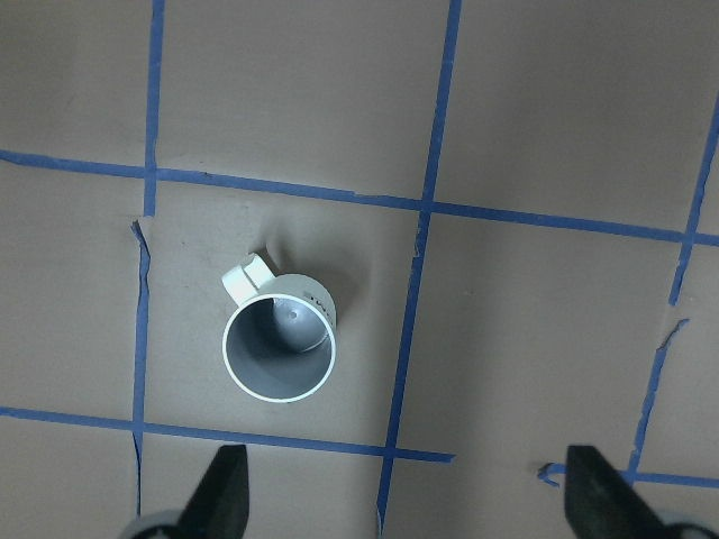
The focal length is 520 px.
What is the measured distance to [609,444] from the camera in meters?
0.507

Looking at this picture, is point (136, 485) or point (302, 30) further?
point (136, 485)

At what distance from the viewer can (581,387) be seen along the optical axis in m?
0.495

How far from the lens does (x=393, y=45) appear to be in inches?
17.15

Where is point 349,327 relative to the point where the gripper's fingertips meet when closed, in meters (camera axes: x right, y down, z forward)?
(-0.024, -0.006, 0.321)

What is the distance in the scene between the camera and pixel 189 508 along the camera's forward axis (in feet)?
0.372

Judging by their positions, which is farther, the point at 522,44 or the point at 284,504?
the point at 284,504

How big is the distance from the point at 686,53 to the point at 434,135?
226 mm

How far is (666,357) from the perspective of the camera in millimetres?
492

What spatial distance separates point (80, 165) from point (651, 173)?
0.498 meters

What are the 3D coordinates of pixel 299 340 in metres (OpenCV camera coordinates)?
(-0.058, 0.064, 0.482)

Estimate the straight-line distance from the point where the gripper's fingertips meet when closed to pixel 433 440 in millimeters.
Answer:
363

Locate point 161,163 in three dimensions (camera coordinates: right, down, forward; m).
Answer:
(-0.174, -0.093, 0.449)

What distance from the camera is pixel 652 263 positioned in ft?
1.557

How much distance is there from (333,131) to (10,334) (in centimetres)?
34.6

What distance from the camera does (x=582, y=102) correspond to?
0.448 meters

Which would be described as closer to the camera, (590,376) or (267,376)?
(267,376)

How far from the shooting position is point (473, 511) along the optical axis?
51.8cm

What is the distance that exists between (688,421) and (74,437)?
59.0cm

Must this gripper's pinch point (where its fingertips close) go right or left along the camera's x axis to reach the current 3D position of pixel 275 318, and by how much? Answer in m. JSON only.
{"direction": "left", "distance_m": 0.092}

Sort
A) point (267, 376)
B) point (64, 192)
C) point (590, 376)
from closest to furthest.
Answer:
point (267, 376) < point (64, 192) < point (590, 376)

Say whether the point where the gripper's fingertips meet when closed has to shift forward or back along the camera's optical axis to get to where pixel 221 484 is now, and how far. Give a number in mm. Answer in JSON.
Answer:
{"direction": "back", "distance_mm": 38}

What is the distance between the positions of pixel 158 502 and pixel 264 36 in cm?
44.4

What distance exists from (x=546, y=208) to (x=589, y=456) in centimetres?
36.0

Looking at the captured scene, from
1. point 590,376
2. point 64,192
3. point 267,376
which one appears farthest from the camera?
point 590,376

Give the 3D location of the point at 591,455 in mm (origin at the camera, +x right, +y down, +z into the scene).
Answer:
(60, 48, 136)

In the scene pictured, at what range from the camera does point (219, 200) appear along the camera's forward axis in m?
0.457
